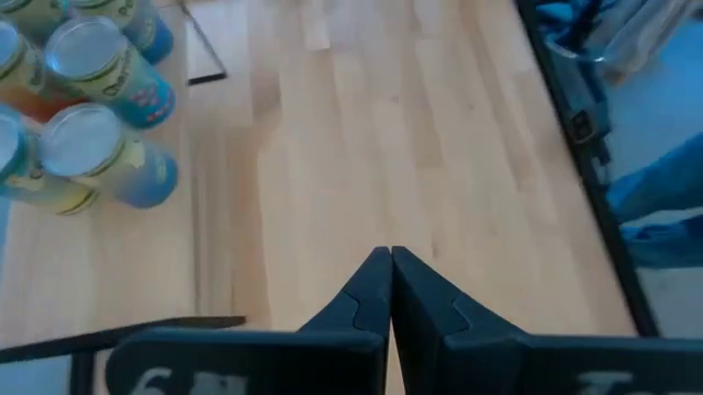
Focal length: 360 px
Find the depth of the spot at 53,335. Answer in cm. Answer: 34.0 centimetres
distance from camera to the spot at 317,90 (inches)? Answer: 23.1 inches
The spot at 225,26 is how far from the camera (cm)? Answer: 63.5 centimetres
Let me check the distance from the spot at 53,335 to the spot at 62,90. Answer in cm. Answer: 25.1 centimetres
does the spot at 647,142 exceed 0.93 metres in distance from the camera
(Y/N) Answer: Y
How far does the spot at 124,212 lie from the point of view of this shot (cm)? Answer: 37.7 centimetres
